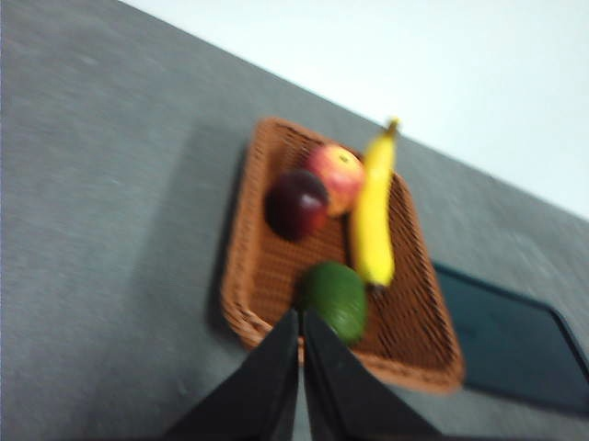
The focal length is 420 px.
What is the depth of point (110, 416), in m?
0.246
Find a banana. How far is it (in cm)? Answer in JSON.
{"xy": [371, 245], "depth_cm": 40.3}
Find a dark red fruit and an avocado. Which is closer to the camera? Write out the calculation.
Dark red fruit: pixel (297, 199), depth ≈ 37.7 cm
Avocado: pixel (329, 287), depth ≈ 32.0 cm
Depths: 32.0 < 37.7
Closer to the camera: avocado
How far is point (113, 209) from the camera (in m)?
0.350
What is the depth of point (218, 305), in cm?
33.3
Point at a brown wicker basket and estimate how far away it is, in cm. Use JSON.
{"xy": [408, 346], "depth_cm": 35.6}
